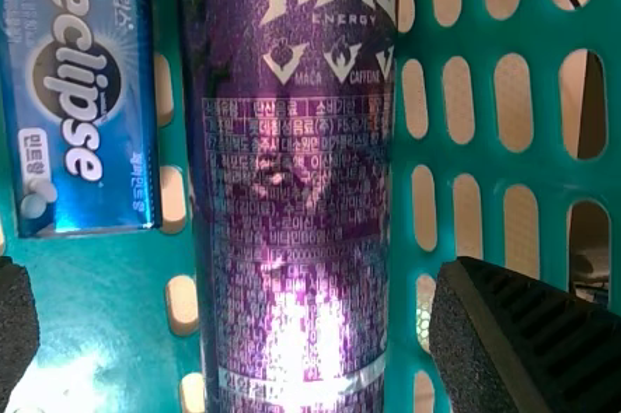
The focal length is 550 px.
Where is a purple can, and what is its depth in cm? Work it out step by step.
Pixel: (295, 179)
Edges: (192, 182), (389, 182)
Size in the image = 389 - 192 = 197 px
Actual size ~ 5.1 cm
Distance = focal length * actual size / size in the image = 550 * 5.1 / 197 = 14.2 cm
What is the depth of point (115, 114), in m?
0.15
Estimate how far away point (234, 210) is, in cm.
13.8
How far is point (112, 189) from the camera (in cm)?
15.1
